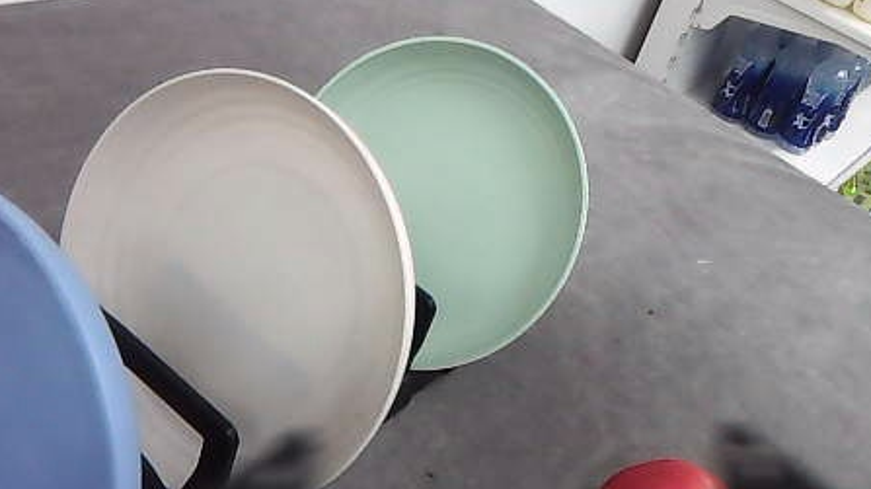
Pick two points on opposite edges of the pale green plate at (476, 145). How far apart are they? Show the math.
Actual size ~ 19.5 cm
Edge pixels: (421, 38), (523, 332)
Size in pixels = sqrt((523 - 421)**2 + (332 - 38)**2) = 311 px
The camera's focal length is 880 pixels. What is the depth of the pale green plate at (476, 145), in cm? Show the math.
Depth = focal length * actual size / size in pixels = 880 * 19.5 / 311 = 55.2 cm
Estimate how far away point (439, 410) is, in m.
0.540
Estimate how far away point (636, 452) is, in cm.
56.4
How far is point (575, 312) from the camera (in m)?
0.656
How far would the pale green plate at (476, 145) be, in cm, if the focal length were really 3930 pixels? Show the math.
Depth = focal length * actual size / size in pixels = 3930 * 19.5 / 311 = 246.4 cm
